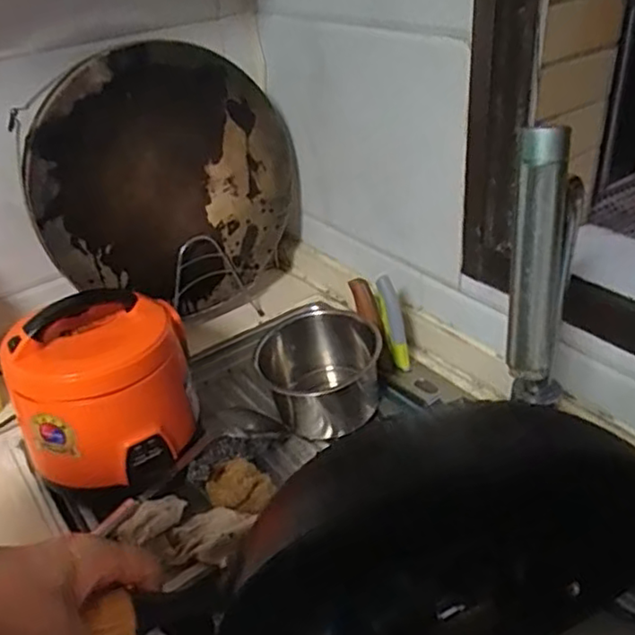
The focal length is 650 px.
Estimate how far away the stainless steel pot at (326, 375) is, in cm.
80.9
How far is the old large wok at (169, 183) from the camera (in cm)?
91.6
